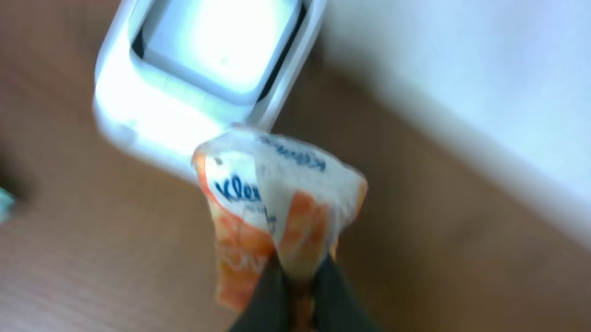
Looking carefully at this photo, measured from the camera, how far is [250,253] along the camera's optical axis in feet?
0.306

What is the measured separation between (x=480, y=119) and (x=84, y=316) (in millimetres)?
319

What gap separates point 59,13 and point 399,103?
26.2cm

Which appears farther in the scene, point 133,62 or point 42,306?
point 42,306

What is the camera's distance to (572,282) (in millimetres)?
303

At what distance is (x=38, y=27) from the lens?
0.187 meters

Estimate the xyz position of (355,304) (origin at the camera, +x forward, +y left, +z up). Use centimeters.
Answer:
(6.1, -1.3, -2.9)

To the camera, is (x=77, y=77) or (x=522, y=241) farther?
(x=522, y=241)

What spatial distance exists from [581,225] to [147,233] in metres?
0.427

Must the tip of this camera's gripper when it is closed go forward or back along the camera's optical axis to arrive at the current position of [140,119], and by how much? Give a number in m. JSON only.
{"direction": "forward", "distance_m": 0.048}

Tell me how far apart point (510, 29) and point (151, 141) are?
0.712ft

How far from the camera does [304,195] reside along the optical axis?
7.5 centimetres

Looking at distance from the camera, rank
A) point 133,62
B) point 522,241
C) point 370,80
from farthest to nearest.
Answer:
point 522,241, point 370,80, point 133,62

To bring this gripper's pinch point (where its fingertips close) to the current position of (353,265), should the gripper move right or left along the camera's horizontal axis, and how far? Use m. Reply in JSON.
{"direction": "right", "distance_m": 0.046}

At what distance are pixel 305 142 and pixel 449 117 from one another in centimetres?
14.0

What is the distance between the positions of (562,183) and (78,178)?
1.317 feet

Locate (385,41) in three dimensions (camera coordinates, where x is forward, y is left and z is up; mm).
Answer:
(227, -70, 94)

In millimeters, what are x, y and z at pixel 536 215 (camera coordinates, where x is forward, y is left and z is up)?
(302, -248, -52)

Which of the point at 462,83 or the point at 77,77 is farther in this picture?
the point at 462,83

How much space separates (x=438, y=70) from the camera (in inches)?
9.03

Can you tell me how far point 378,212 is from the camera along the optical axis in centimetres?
24.3

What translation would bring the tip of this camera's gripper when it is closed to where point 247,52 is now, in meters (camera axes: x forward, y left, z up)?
(0.055, 0.022, 0.091)

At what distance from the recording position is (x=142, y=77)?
13.9cm

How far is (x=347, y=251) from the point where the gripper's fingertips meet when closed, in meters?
0.144

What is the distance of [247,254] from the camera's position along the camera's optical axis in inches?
3.71

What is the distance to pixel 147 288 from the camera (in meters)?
0.182

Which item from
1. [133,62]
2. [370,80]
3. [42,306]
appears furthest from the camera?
[370,80]
